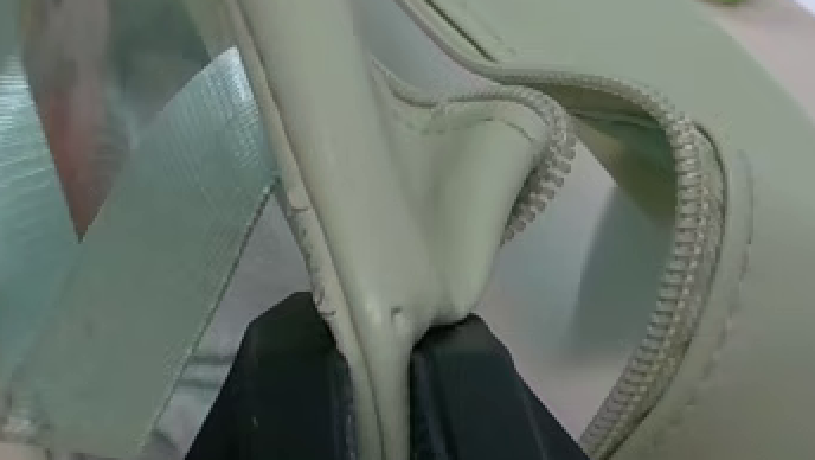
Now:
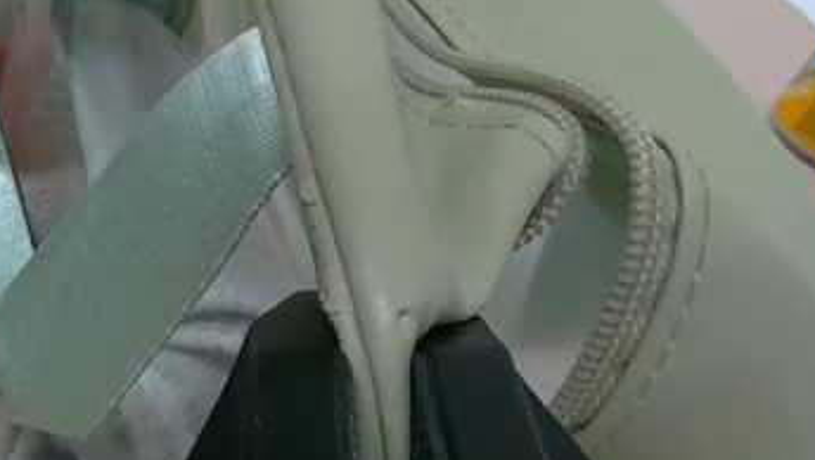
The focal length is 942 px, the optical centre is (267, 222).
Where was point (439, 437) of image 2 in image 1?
on the gripper
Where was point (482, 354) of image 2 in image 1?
on the gripper
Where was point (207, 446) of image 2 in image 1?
on the gripper
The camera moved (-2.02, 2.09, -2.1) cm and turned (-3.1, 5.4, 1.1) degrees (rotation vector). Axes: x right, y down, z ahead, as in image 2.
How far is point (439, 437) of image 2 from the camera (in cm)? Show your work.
Same point in image 1: it moves with the camera, so can't triangulate
Estimated depth: about 6.9 cm
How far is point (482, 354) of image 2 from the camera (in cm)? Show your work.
Same point in image 1: it moves with the camera, so can't triangulate
Estimated depth: about 7.7 cm
